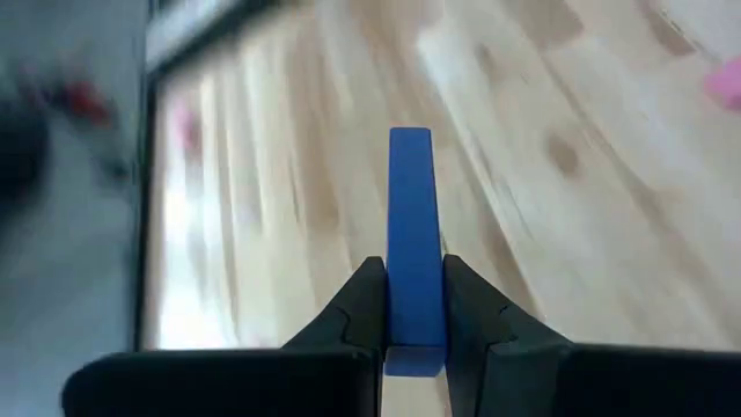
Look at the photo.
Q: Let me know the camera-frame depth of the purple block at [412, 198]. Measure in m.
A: Its depth is about 0.112 m.
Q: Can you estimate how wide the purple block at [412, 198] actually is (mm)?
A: Something like 14 mm.
